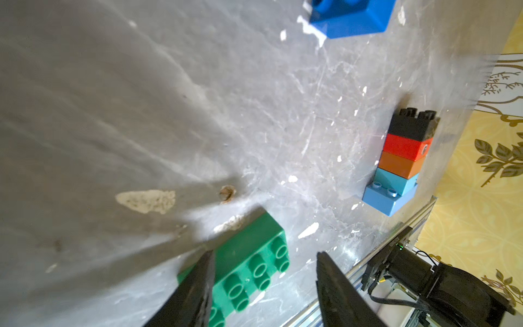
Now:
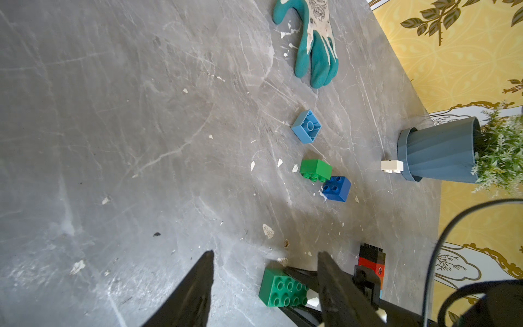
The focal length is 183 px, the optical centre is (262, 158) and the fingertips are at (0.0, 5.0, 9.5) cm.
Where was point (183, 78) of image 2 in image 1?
out of view
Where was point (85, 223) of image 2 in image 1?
out of view
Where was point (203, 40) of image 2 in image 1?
out of view
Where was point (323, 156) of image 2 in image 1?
out of view
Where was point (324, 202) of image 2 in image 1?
[318, 50]
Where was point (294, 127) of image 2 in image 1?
out of view
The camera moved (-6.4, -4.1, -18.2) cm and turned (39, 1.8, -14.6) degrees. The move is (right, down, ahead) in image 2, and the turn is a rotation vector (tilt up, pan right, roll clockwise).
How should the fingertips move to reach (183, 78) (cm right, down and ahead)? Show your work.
Same point in image 1: out of view, so can't triangulate
Depth by eye ≈ 18.7 cm
Right of the camera ≈ -8.1 cm
Down from the camera ≈ -7.7 cm
Offset = (right, down, depth) - fingertips = (-8.1, -7.7, 18.7) - (0.0, 5.0, 9.5) = (-8.1, -12.7, 9.2) cm
Between the fingers? no
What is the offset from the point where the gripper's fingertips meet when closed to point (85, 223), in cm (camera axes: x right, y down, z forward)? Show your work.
Same point in image 1: out of view, so can't triangulate
Depth by eye ≈ 14.2 cm
Right of the camera ≈ -13.8 cm
Down from the camera ≈ 4.7 cm
Offset = (right, down, depth) - fingertips = (-13.8, 4.7, 14.2) - (0.0, 5.0, 9.5) = (-13.8, -0.3, 4.7) cm
Between the fingers? no
